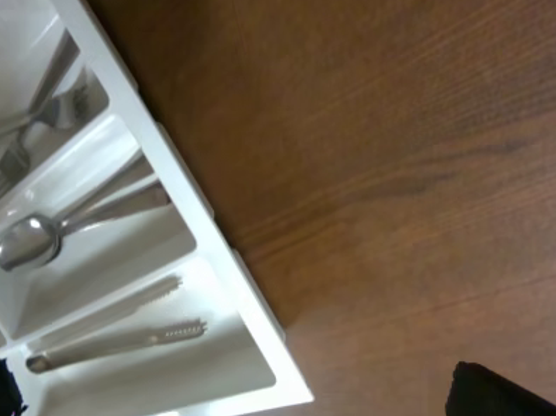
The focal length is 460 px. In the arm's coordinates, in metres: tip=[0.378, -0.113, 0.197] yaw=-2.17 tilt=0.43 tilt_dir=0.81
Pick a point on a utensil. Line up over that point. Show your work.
Utensil: pixel (58, 357)
Spot straight below the gripper: (374, 164)
Error right in the image ≈ -0.276 m
Error up in the image ≈ -0.226 m
Image right, in the arm's axes = (cos(yaw), sin(yaw)) = (cos(-2.17), sin(-2.17)) = (-0.564, -0.826)
Image up, in the arm's axes = (-sin(yaw), cos(yaw)) = (0.826, -0.564)
Move = error right · image right + error up · image up = -0.276 · (-0.564, -0.826) + (-0.226) · (0.826, -0.564) = (-0.031, 0.355) m
Target = tip + move = (0.378, -0.113) + (-0.031, 0.355) = (0.347, 0.242) m
Length of the move = √((-0.031)² + 0.355²) = 0.356 m
Lined up before the move (within 0.02 m)? 0.356 ≥ 0.02, so no
